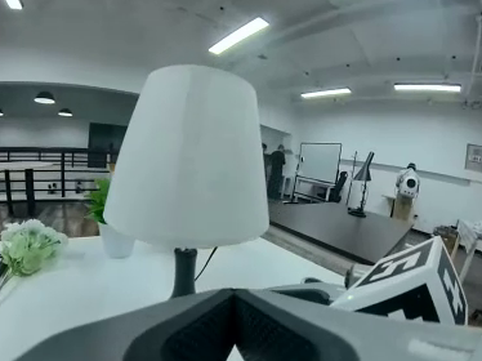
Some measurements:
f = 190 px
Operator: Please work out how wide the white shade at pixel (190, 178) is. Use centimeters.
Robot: 15 cm.
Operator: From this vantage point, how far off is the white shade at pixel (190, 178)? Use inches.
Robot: 6 in.
